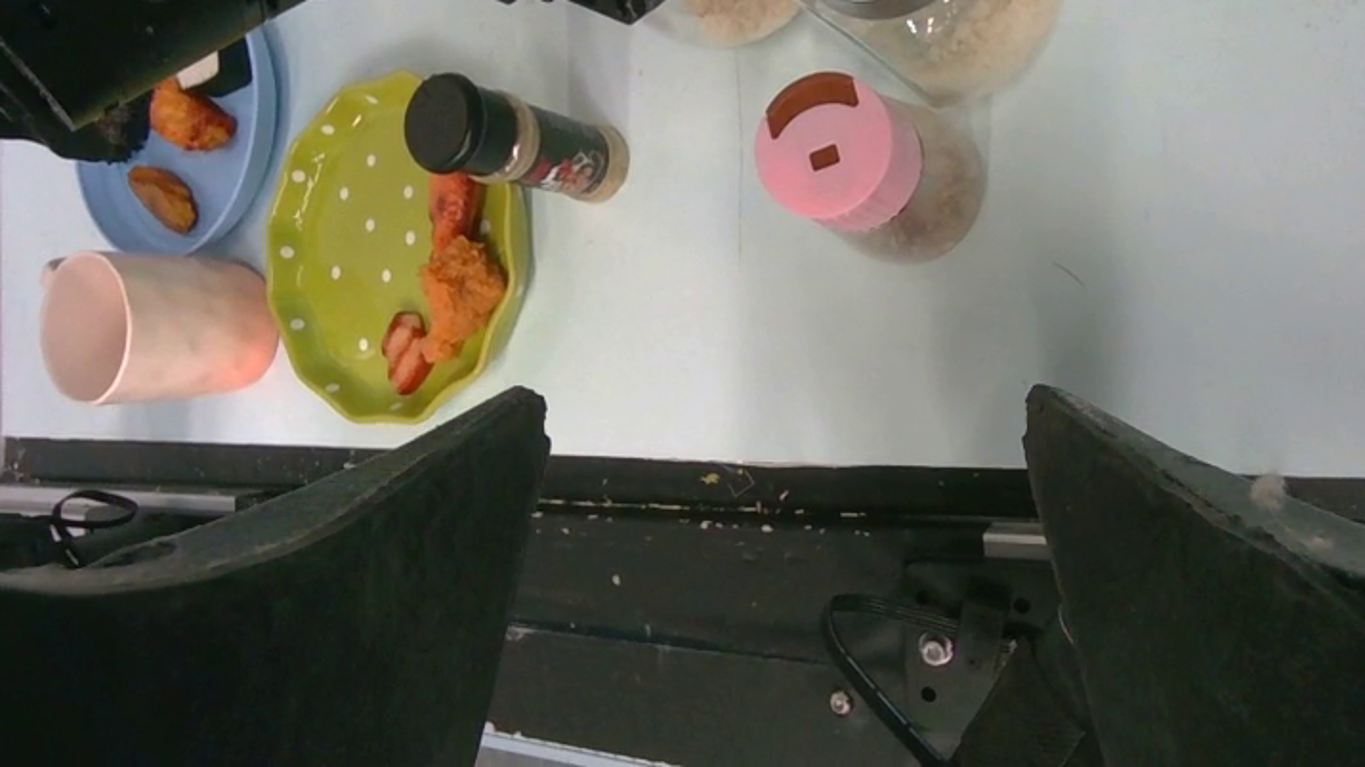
Would the pink cup sit on the right once the photo is rotated through 180 degrees? Yes
Once the photo is flipped left to right, which side of the frame holds the blue plate at 226,174, left or right? Right
